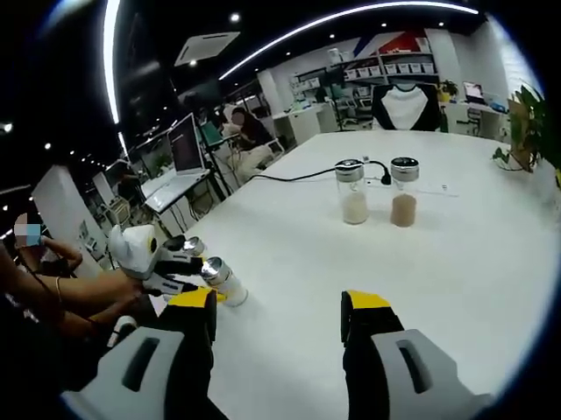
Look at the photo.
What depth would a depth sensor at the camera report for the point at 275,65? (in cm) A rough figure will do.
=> 459
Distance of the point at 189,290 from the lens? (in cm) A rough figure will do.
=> 23
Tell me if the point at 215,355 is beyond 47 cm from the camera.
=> no
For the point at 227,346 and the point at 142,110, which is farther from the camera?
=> point at 142,110
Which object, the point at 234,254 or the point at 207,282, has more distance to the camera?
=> point at 234,254
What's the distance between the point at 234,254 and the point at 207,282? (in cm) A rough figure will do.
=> 15
